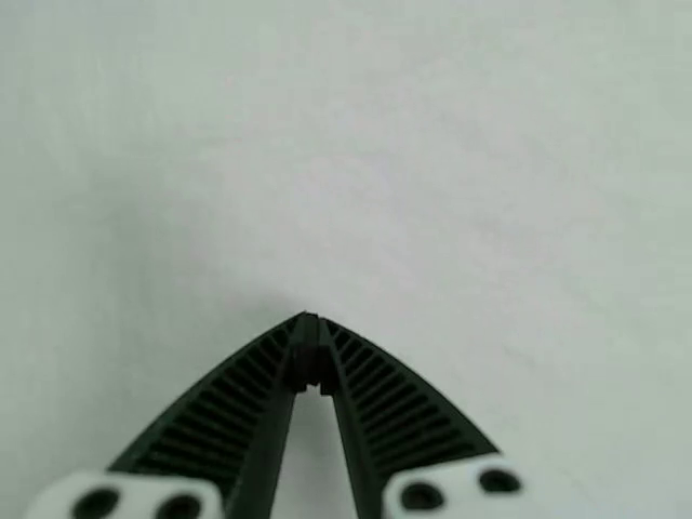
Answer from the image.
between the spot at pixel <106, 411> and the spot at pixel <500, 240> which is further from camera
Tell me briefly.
The spot at pixel <106, 411> is deeper.

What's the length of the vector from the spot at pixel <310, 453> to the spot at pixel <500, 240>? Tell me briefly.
Close to 3.2 in.

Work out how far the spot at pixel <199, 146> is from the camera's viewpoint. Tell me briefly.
About 6.6 in from the camera.

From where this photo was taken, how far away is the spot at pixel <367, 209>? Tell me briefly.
That's 5.8 in.

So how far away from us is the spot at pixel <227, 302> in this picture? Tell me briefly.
Looks like 6.2 in.

